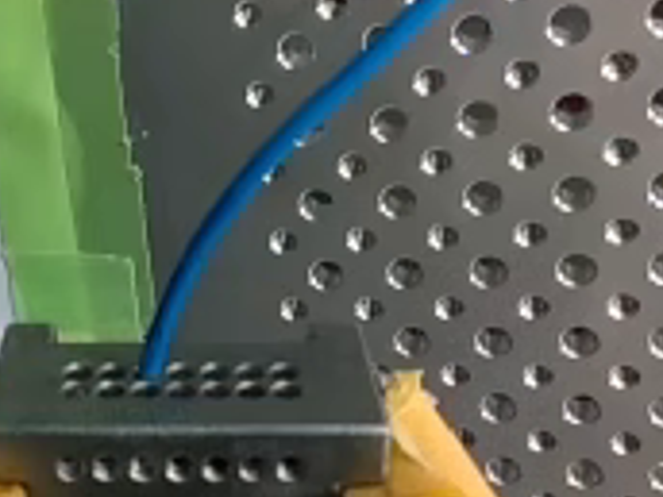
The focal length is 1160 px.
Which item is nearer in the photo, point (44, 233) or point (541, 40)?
point (541, 40)

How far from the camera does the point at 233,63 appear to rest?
28.0 centimetres

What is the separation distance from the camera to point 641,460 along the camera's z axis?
1.024 ft

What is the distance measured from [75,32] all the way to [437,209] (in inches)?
3.91

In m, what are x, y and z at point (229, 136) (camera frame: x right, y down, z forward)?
(-0.025, -0.028, 0.289)

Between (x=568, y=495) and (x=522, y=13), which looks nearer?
(x=522, y=13)

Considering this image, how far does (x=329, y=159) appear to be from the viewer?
28.8 centimetres

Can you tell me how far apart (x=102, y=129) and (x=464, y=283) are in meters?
0.10

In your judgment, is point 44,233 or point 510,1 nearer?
point 510,1

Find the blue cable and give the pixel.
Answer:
[341, 78]

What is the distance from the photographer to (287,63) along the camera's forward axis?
0.28m

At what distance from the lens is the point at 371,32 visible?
10.67 inches

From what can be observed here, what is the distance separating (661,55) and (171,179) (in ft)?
0.39

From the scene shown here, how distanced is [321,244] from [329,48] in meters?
0.05

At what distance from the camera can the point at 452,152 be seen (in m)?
0.28

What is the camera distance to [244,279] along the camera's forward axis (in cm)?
30.8

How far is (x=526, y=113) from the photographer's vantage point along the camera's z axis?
0.27 metres

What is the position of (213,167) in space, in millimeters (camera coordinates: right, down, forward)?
(-30, -21, 294)
